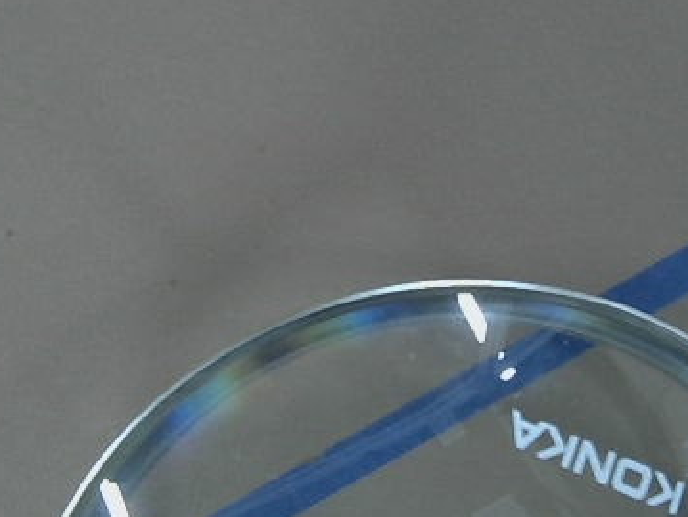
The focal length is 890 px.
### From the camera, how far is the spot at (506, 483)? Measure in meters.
0.208 meters

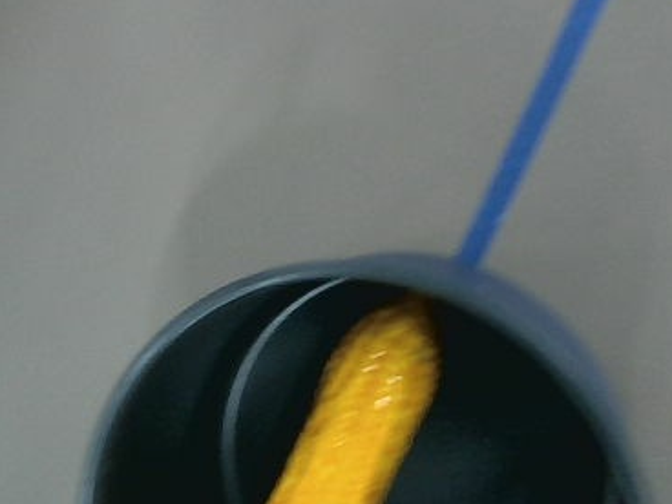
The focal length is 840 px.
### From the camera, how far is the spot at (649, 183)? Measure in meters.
0.289 meters

